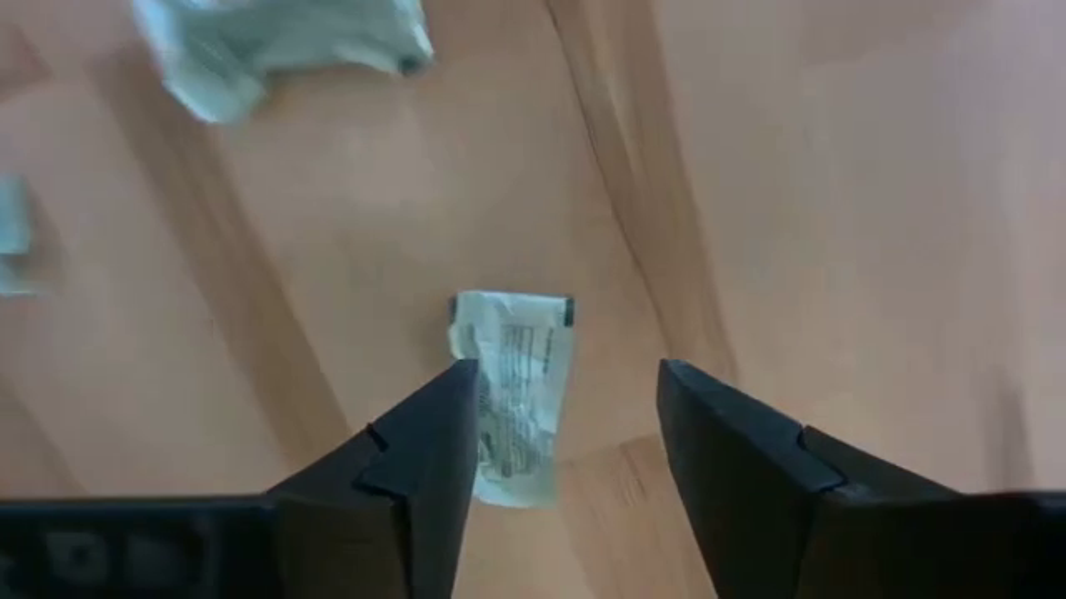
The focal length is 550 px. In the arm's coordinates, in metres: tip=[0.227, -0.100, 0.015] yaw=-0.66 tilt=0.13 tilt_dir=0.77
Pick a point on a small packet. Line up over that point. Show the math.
Small packet: pixel (512, 326)
Going straight down, the gripper lands at: (571, 349)
Gap right in the image: about -0.014 m
Gap up in the image: about 0.007 m
Image right, in the arm's axes = (cos(yaw), sin(yaw)) = (cos(-0.66), sin(-0.66)) = (0.790, -0.613)
Image up, in the arm's axes = (-sin(yaw), cos(yaw)) = (0.613, 0.790)
Move = gap right * image right + gap up * image up = -0.014 * (0.790, -0.613) + 0.007 * (0.613, 0.790) = (-0.007, 0.014) m
Goal = tip + move = (0.227, -0.100) + (-0.007, 0.014) = (0.220, -0.086) m
Length of the move = sqrt((-0.007)^2 + 0.014^2) = 0.016 m
Lined up before the move (within 0.02 m)? 0.016 < 0.02, so yes
